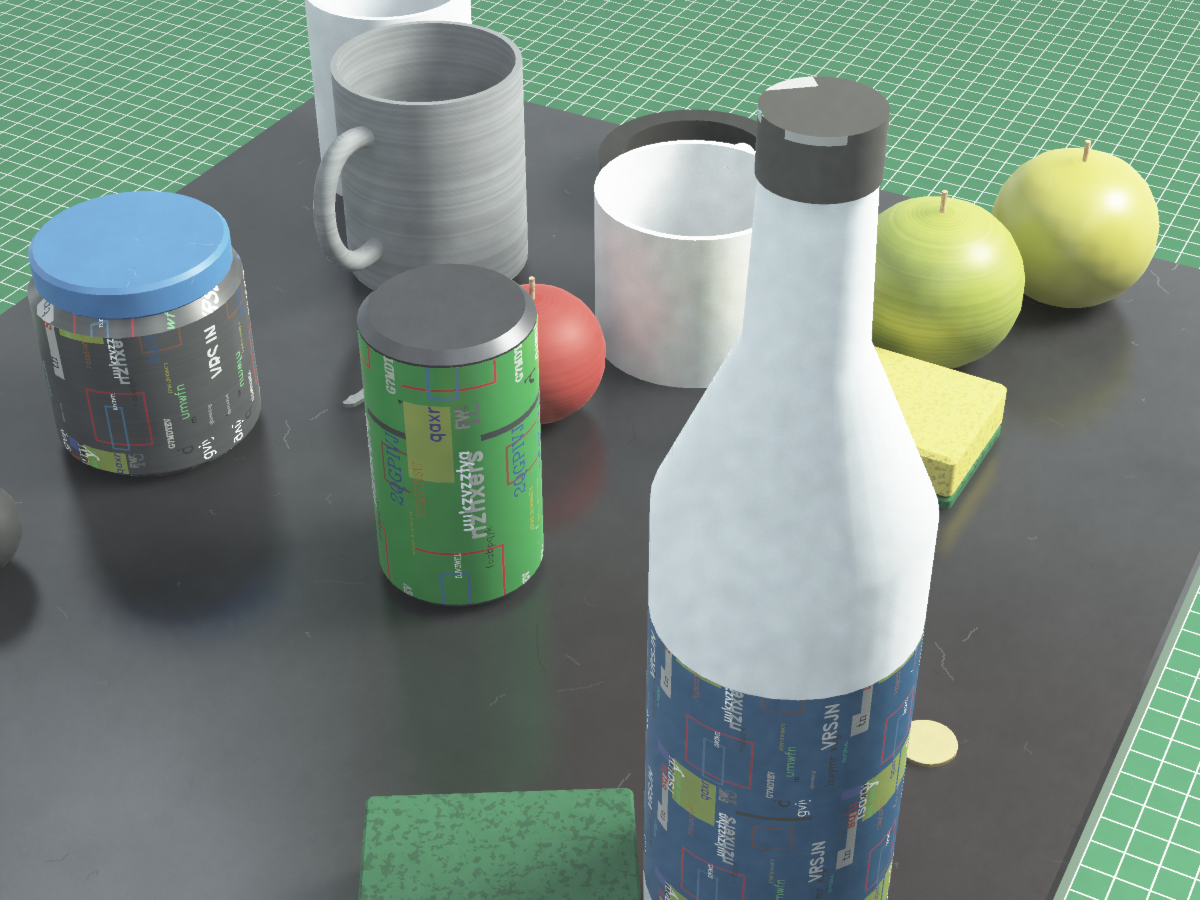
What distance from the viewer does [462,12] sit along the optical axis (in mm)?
957

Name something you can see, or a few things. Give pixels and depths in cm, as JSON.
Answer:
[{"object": "bottle", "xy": [790, 550], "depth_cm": 46.9}, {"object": "mug", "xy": [425, 152], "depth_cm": 87.1}]

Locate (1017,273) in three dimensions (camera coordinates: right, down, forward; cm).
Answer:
(18.5, -7.8, 84.1)

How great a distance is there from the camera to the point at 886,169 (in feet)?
8.890

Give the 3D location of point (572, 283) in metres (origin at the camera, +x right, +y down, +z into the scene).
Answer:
(-0.014, -0.082, 0.934)

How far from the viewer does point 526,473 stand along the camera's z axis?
0.720 m

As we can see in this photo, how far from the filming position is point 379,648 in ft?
2.385

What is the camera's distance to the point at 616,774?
67.5 centimetres

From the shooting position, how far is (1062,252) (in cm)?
87.2

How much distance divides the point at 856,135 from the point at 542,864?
27.8cm

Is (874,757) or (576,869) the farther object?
(576,869)

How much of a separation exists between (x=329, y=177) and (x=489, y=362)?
0.727 ft

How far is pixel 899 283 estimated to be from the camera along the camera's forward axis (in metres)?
0.830

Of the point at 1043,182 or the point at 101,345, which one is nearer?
the point at 101,345

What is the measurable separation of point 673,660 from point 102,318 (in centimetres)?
35.2

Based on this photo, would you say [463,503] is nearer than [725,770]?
No

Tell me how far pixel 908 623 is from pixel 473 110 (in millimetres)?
443

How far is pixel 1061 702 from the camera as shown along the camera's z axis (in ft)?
2.306
